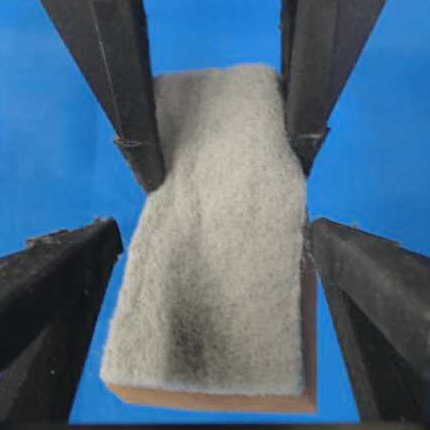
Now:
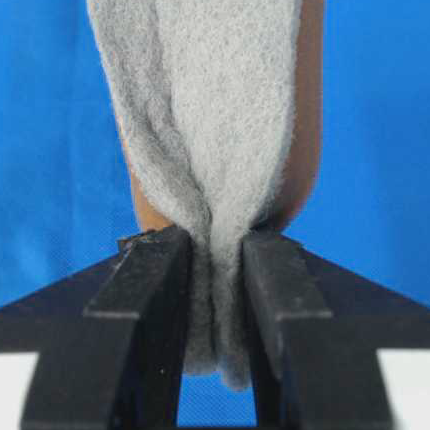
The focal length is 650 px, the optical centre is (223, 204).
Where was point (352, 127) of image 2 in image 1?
hidden
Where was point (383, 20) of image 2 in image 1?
[367, 149]
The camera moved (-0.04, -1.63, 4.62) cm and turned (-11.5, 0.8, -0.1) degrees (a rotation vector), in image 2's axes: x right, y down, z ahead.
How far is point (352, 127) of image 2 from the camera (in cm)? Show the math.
Same point in image 1: hidden, so can't triangulate
Estimated depth: about 31.3 cm
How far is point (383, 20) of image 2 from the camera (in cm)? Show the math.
Same point in image 1: (367, 149)
Lens distortion: small
Corrected for the turn = (367, 149) rotated by (11.5, -0.8, 0.1) degrees = (363, 14)
Shift in x = 363 - 383 = -20 px
Pixels from centre = 363 - 223 = 140 px
Depth = (focal length * move right - pixels from centre * move ahead) / shift = (650 * (-0.04) - 140 * 4.62) / (-20) = (-26 - 646.8) / (-20) = -672.8 / (-20) = 33.6 cm
